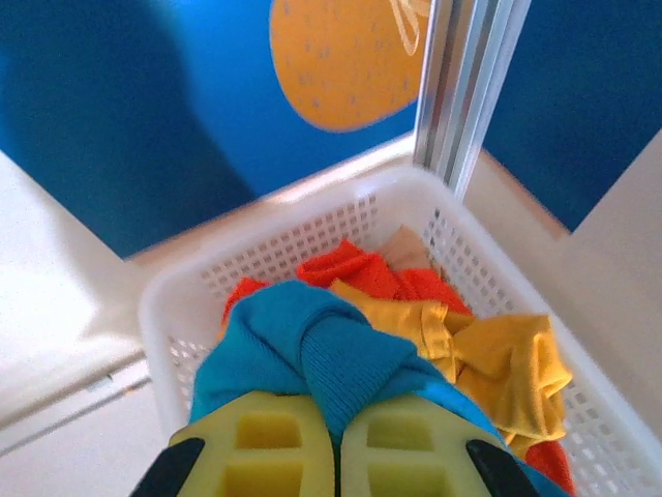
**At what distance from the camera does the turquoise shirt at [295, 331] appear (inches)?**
That's 3.1 in.

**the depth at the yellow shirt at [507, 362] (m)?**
It's 0.257 m away.

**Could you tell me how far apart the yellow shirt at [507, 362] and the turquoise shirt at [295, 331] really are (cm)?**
That's roughly 22.3 cm.

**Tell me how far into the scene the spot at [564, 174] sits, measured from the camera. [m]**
Estimated at 0.264 m.

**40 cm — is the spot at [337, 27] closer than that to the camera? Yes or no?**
Yes

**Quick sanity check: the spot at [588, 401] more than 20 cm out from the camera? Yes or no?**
Yes

